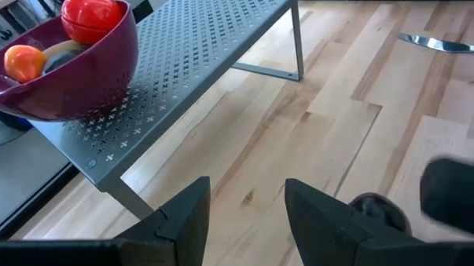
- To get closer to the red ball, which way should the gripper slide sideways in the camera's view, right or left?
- Left.
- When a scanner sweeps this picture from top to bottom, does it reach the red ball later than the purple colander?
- No.
